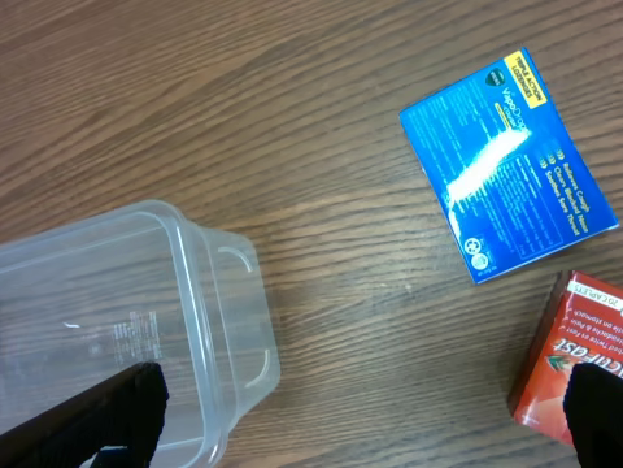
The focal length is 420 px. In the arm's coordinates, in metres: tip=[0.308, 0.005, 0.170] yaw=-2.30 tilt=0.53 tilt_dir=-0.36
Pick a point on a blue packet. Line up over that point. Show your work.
Blue packet: at (523, 202)
Where the gripper would land: (419, 304)
Gap right in the image ≈ 0.060 m
Gap up in the image ≈ 0.062 m
Image right, in the arm's axes = (cos(yaw), sin(yaw)) = (cos(-2.30), sin(-2.30)) = (-0.666, -0.746)
Image up, in the arm's axes = (-sin(yaw), cos(yaw)) = (0.746, -0.666)
Move = gap right * image right + gap up * image up = 0.060 * (-0.666, -0.746) + 0.062 * (0.746, -0.666) = (0.006, -0.086) m
Goal = tip + move = (0.308, 0.005) + (0.006, -0.086) = (0.314, -0.081) m
Distance to move = sqrt(0.006^2 + (-0.086)^2) = 0.086 m
Already lined up (within 0.02 m)? 0.086 >= 0.02, so no
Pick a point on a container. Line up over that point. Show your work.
Container: at (125, 290)
Where the gripper would land: (419, 304)
Gap right in the image ≈ -0.224 m
Gap up in the image ≈ 0.003 m
Image right, in the arm's axes = (cos(yaw), sin(yaw)) = (cos(-2.30), sin(-2.30)) = (-0.666, -0.746)
Image up, in the arm's axes = (-sin(yaw), cos(yaw)) = (0.746, -0.666)
Move = gap right * image right + gap up * image up = -0.224 * (-0.666, -0.746) + 0.003 * (0.746, -0.666) = (0.151, 0.165) m
Goal = tip + move = (0.308, 0.005) + (0.151, 0.165) = (0.459, 0.170) m
Distance to move = sqrt(0.151^2 + 0.165^2) = 0.224 m
Already lined up (within 0.02 m)? 0.224 >= 0.02, so no
